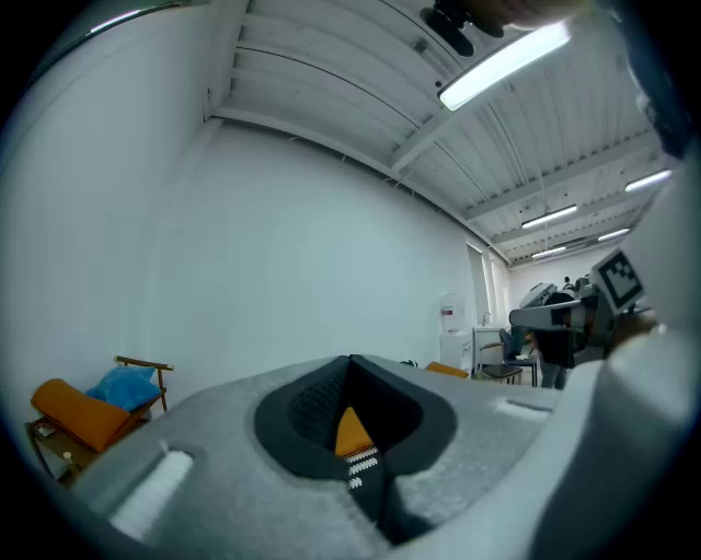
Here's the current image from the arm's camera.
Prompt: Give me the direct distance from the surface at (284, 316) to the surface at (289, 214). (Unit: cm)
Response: Roughly 73.8 cm.

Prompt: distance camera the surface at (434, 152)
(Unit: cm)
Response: I'd say 153.8 cm.

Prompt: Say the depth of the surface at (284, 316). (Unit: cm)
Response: Close to 100.9 cm.

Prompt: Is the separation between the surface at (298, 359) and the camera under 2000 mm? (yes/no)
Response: yes

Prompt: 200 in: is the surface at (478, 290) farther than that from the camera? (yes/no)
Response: no

